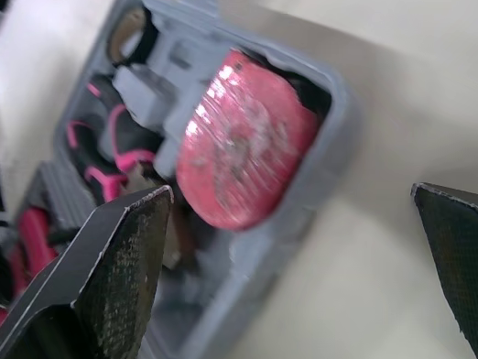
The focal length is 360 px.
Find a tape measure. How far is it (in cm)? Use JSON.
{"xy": [244, 138], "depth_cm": 11.2}
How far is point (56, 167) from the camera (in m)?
0.227
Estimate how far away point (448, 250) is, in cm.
8.0
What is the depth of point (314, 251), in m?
0.111
